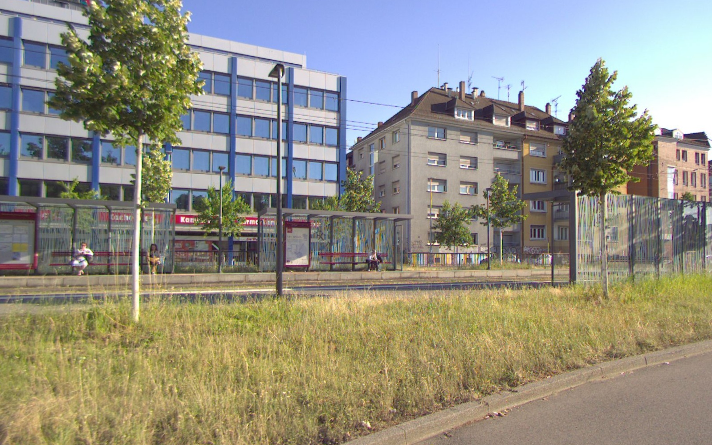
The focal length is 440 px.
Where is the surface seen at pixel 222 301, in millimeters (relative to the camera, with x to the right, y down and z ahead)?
(-2311, 1315, 7605)

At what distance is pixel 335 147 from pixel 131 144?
3699cm

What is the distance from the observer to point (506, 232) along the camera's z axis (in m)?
52.6

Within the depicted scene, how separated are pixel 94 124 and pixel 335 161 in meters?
37.4

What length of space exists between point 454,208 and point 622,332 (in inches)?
1439

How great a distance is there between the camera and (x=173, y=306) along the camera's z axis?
7.22 meters

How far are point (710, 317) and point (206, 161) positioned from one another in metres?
36.6

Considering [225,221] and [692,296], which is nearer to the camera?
[692,296]

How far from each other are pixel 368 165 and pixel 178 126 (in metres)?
49.6

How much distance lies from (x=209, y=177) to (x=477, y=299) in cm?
3311

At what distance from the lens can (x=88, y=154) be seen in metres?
34.8

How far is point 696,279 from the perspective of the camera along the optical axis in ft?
39.2

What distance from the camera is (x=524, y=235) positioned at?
5212cm

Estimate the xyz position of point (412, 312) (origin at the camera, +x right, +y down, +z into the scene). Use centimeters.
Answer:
(102, 156, 782)

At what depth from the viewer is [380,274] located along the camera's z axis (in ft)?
64.7

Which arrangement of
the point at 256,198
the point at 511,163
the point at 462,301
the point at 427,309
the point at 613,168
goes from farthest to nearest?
1. the point at 511,163
2. the point at 256,198
3. the point at 613,168
4. the point at 462,301
5. the point at 427,309

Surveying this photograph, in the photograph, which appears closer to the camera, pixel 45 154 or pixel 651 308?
pixel 651 308

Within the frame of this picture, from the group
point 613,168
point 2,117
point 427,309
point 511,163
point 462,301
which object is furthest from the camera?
point 511,163

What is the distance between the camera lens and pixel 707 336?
6.61 metres

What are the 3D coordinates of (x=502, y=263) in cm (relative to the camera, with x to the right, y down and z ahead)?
(942, 250, 2794)

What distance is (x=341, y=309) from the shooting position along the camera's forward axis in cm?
773

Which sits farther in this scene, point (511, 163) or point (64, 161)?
point (511, 163)

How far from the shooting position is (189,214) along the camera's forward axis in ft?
122
